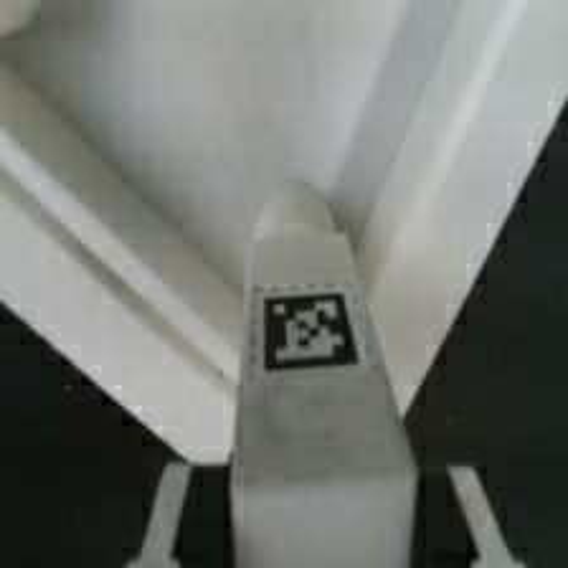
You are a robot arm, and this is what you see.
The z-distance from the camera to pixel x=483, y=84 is 0.117 m.
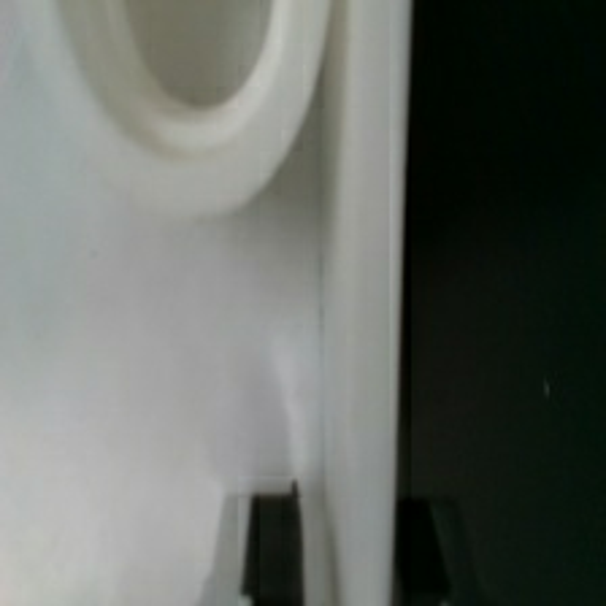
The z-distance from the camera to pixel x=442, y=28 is 0.073 m.
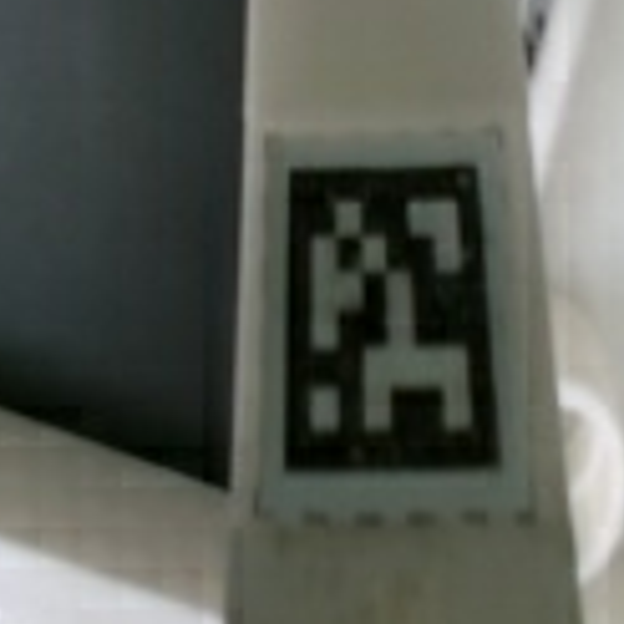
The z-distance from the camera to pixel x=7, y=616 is 0.212 m.
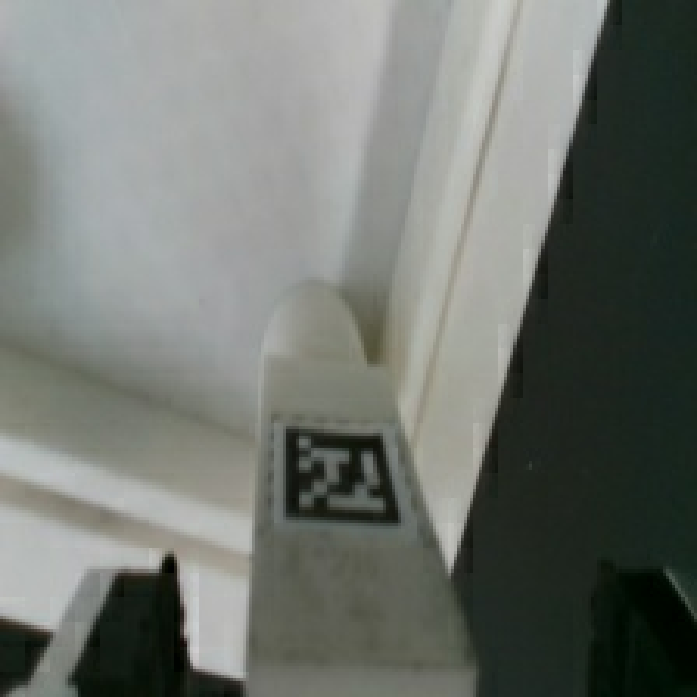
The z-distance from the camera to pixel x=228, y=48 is 0.134 m.
